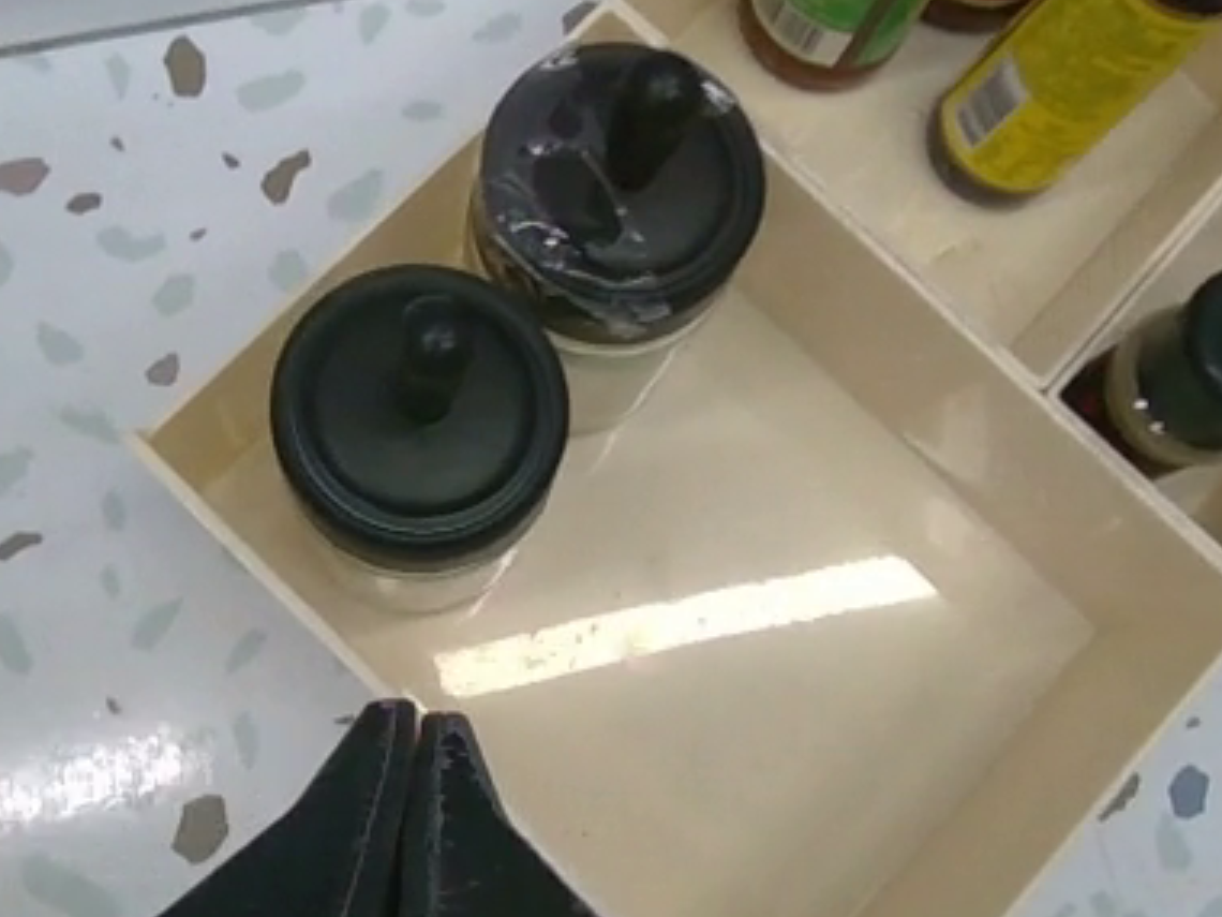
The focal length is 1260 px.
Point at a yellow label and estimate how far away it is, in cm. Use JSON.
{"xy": [1062, 78], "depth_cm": 32.8}
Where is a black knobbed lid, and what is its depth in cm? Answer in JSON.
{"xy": [419, 387], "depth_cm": 23.4}
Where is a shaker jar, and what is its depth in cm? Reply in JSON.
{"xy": [619, 194], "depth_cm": 26.3}
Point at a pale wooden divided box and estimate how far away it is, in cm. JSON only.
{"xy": [834, 635], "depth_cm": 36.6}
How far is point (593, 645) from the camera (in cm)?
36.0
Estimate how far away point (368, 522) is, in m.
0.252
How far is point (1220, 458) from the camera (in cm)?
30.3
